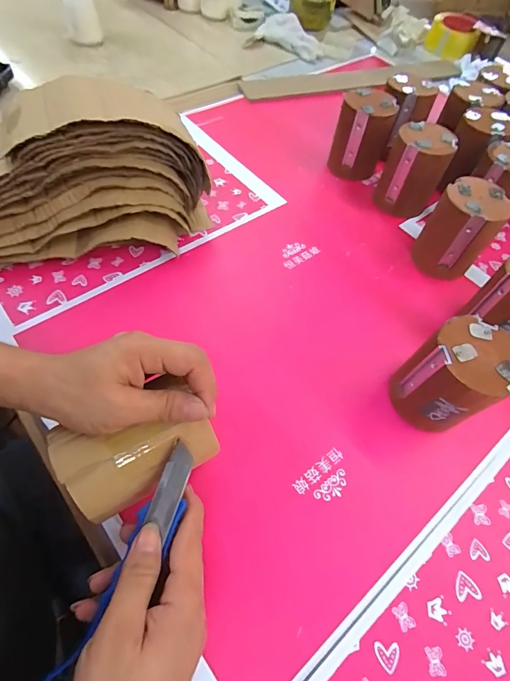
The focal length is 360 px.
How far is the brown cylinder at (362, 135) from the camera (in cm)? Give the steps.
Edge pixels: (375, 88), (350, 180)
Real size ≈ 14.4 cm
Size in the image = √((375 - 350)² + (180 - 88)²) = 95 px
Distance from the camera = focal length × real size / size in the image = 360 × 14.4 / 95 = 54.6 cm
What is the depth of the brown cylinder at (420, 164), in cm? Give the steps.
Edge pixels: (437, 124), (388, 214)
Real size ≈ 14.7 cm
Size in the image = √((437 - 388)² + (214 - 124)²) = 102 px
Distance from the camera = focal length × real size / size in the image = 360 × 14.7 / 102 = 51.9 cm
